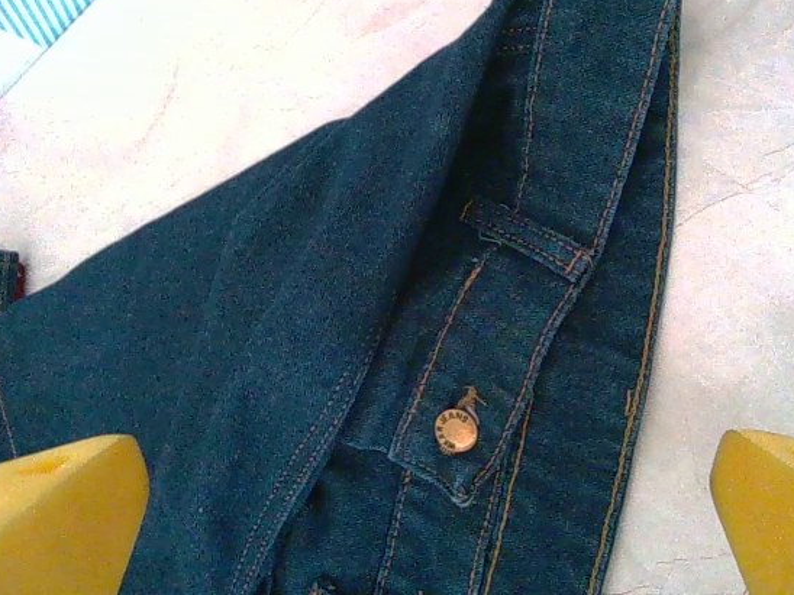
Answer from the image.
lens-to-stitched denim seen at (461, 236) distance (mm) ... 222
the stitched denim lateral side vs the fingertips ... right
